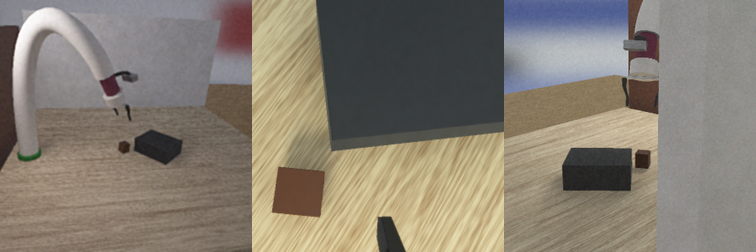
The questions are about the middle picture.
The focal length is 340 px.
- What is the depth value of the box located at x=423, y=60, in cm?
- 27.0 cm, roughly.
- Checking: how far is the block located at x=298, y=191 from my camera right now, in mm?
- Maybe 259 mm.
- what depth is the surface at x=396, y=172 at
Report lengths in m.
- I'd say 0.315 m.
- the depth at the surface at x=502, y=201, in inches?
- About 12.7 in from the camera.
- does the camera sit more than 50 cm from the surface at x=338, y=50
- no
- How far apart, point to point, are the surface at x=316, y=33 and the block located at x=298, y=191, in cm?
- The distance is about 15.9 cm.
